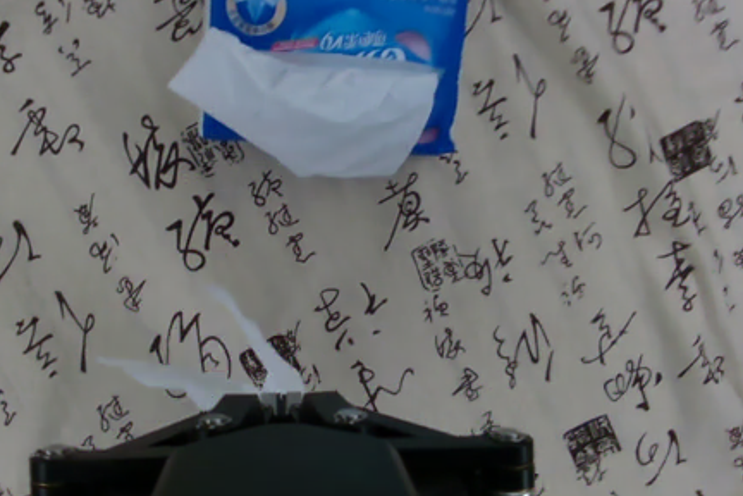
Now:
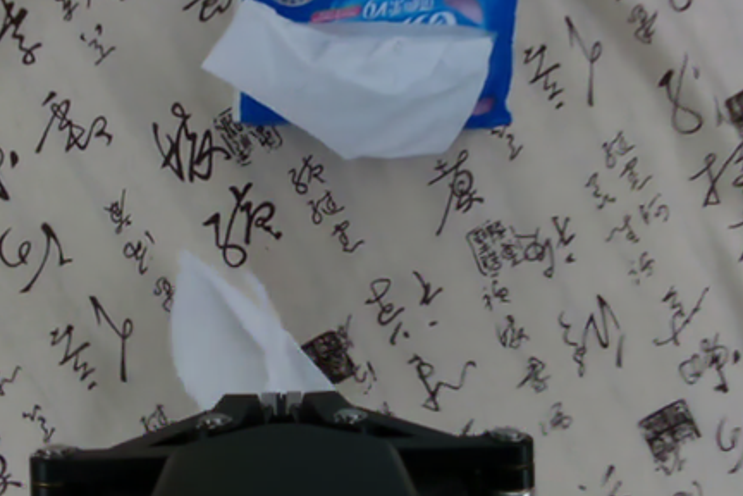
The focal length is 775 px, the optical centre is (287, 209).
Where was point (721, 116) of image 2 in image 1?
[654, 154]
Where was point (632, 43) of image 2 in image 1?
[574, 82]
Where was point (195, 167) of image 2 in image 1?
[161, 176]
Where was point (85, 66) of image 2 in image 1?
[61, 77]
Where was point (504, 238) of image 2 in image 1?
[447, 256]
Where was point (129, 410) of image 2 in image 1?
[86, 399]
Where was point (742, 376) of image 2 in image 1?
[662, 396]
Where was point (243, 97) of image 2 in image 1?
[206, 116]
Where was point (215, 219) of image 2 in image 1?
[178, 225]
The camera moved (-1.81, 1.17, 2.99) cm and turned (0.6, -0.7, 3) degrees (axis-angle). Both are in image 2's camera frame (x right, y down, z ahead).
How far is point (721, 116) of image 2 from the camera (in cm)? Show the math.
Same point in image 1: (654, 154)
Lens distortion: small
With the camera's turn undone = (654, 154) rotated by (-0.6, 0.7, -3) degrees = (662, 142)
Disparity in x = 662 - 721 = -59 px
Pixels from centre = 662 - 287 = 375 px
Depth = (focal length * move right - pixels from centre * move ahead) / disparity = (775 * (-1.81) - 375 * 2.99) / (-59) = (-1402.75 - 1121.25) / (-59) = -2524 / (-59) = 42.8 cm
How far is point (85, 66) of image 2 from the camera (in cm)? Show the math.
Same point in image 1: (61, 77)
Lens distortion: small
With the camera's turn undone = (61, 77) rotated by (-0.6, 0.7, -3) degrees = (65, 97)
Disparity in y = 97 - 66 = 31 px
Pixels from centre = 97 - 209 = -112 px
Depth = (focal length * move down - pixels from centre * move ahead) / disparity = (775 * 1.17 - (-112) * 2.99) / 31 = (906.75 - (-334.88)) / 31 = 1241.63 / 31 = 40.1 cm
